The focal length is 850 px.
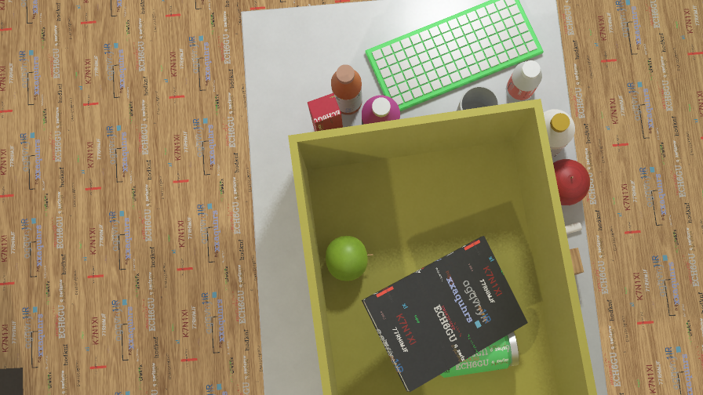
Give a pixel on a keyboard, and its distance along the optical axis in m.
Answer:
(453,52), 1.562 m

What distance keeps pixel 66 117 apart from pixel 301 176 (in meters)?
1.435

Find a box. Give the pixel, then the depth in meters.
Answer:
(325, 113), 1.355 meters

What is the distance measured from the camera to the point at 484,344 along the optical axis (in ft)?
4.581

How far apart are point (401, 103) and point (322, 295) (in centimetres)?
38.4

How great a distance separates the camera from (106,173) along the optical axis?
8.149ft

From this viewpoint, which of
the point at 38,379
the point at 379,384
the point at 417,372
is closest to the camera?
the point at 417,372

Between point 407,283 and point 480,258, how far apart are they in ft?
0.449

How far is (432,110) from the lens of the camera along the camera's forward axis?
156.1 cm

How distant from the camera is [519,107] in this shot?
4.370ft

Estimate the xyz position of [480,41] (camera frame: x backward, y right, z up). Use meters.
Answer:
(-1.564, 0.237, 0.286)

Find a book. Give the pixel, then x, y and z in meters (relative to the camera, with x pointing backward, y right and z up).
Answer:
[444,313], at (-1.387, 0.151, -0.188)

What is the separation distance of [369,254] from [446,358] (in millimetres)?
244

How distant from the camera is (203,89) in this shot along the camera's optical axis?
2.522 m

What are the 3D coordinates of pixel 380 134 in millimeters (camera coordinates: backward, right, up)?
(-1359, 46, 101)

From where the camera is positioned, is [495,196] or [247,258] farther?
[247,258]

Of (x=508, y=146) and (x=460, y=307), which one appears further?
(x=508, y=146)

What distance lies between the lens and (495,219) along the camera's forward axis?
1521 millimetres

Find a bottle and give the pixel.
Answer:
(524,81)

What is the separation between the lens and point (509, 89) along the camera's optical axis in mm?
1535

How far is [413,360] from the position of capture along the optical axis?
53.50 inches
